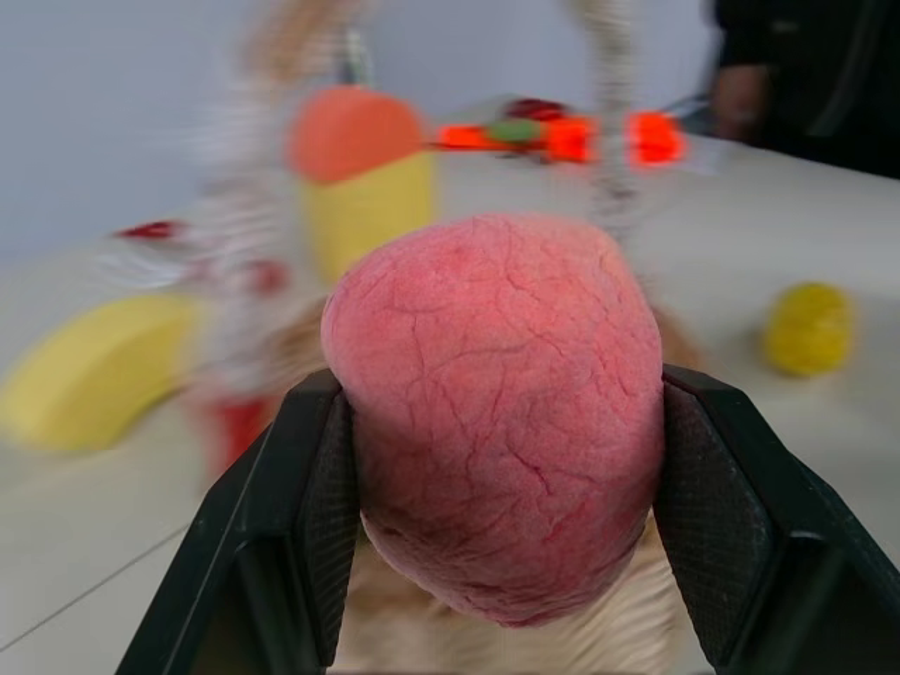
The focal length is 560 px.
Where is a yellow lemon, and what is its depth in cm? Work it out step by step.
Position in the image: (809, 326)
Edges: (807, 283), (807, 377)
Size in pixels = 377 − 283 = 94 px
Real size ≈ 5.9 cm
Distance from the camera = focal length × real size / size in pixels = 560 × 5.9 / 94 = 35.1 cm
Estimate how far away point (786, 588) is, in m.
0.061
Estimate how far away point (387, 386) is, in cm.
7.9
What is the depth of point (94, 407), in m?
0.322
